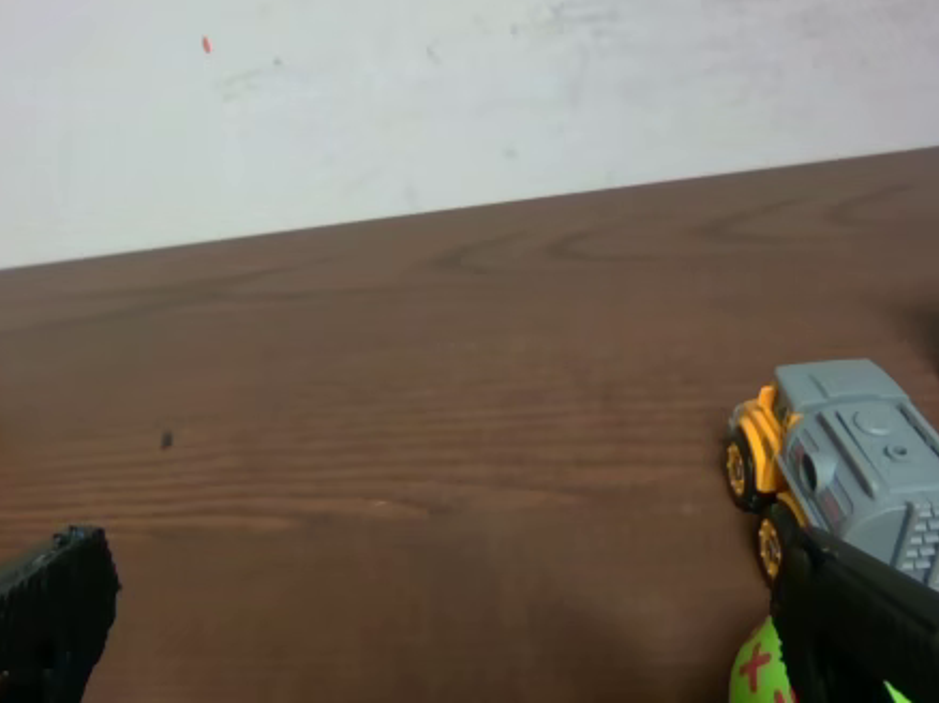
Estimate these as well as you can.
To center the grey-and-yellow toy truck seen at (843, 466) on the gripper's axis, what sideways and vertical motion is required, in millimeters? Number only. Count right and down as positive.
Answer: [135, 71]
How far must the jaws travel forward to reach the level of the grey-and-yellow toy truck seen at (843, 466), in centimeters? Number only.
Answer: 11.2
